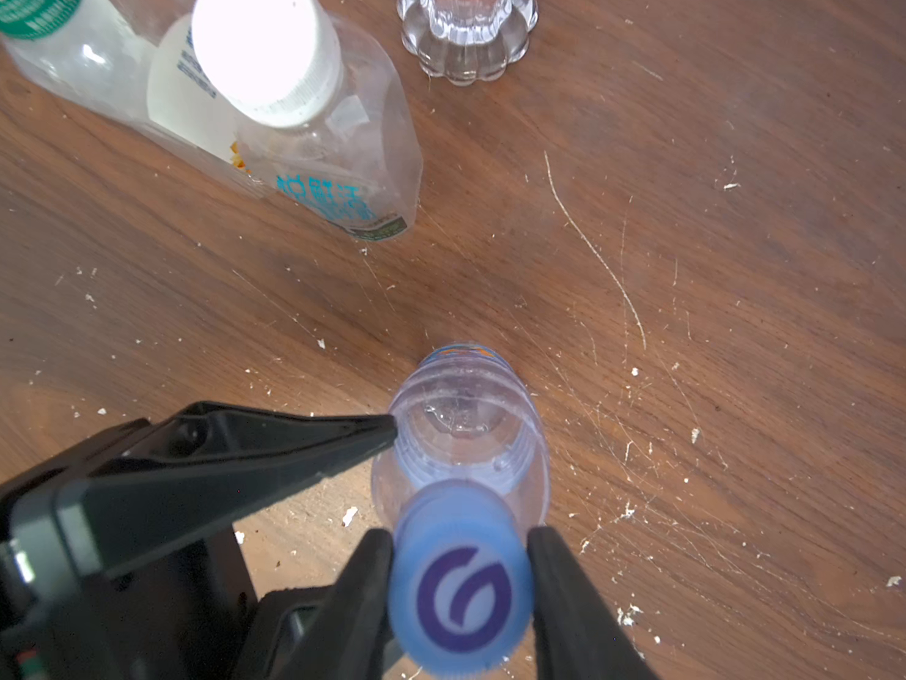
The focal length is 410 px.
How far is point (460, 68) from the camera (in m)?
0.280
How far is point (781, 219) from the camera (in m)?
0.295
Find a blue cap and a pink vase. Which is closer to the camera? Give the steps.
Blue cap: at (461, 574), depth ~ 8.1 cm
Pink vase: at (465, 3), depth ~ 23.2 cm
Comparison: 8.1 < 23.2
Closer: blue cap
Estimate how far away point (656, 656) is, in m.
0.292
